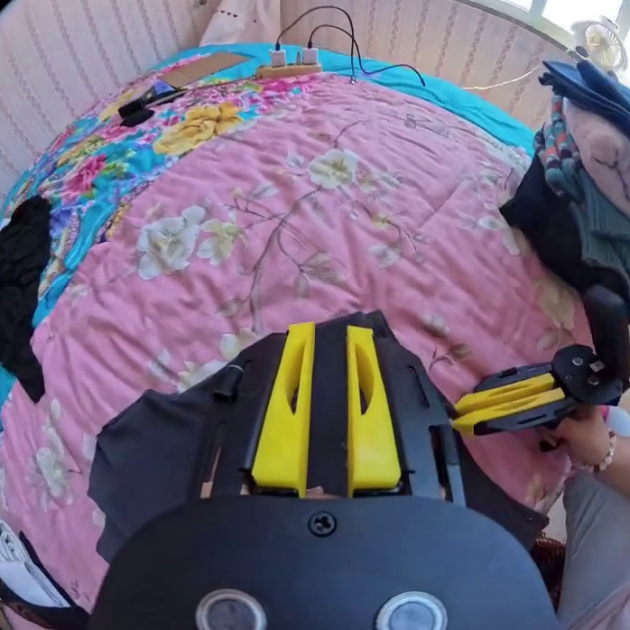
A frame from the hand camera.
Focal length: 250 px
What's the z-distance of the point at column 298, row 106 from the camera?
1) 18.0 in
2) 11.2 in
1
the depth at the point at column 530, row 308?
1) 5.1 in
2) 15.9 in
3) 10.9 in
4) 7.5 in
3
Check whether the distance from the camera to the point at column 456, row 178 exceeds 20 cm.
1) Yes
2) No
1
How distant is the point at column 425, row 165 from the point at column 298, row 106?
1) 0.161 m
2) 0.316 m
2
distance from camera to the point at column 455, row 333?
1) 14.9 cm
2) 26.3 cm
2
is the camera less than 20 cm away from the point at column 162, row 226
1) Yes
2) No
2
